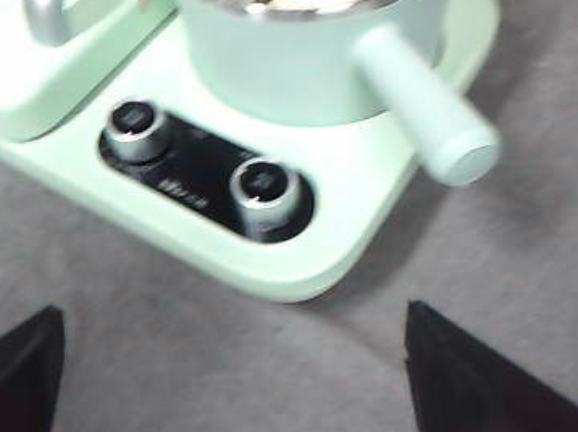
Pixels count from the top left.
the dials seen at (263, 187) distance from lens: 362 mm
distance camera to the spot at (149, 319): 405 mm
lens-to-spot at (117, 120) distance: 390 mm
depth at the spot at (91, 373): 389 mm
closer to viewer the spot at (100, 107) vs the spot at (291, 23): the spot at (291, 23)
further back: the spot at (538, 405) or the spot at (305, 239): the spot at (305, 239)
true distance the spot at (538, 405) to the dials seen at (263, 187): 276 mm
